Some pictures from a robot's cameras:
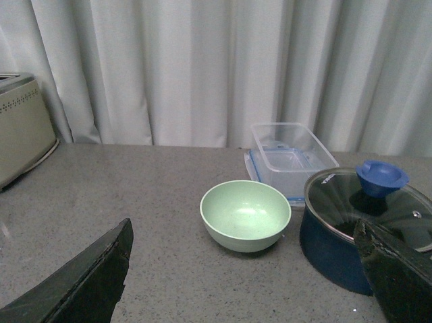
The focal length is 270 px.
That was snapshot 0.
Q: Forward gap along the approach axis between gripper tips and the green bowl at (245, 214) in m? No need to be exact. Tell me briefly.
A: Roughly 0.28 metres.
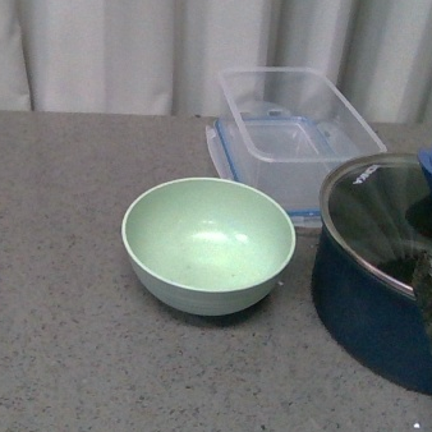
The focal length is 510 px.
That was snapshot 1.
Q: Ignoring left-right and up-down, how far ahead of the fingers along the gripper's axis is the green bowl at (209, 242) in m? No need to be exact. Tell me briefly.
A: 0.27 metres.
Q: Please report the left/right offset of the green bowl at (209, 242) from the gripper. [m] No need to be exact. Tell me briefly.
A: 0.04 metres to the right or so.
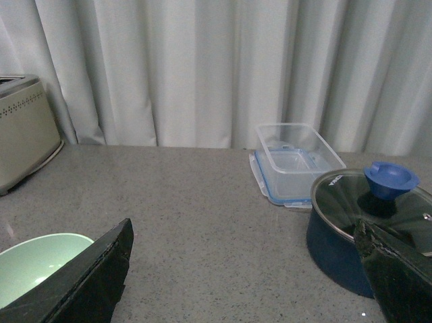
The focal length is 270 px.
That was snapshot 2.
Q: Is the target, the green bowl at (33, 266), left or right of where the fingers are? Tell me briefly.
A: Left, that's it.
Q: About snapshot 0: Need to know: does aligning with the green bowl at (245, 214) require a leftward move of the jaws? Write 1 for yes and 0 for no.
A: 0
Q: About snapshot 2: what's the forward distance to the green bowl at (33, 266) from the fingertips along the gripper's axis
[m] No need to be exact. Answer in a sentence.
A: I'd say 0.15 metres.
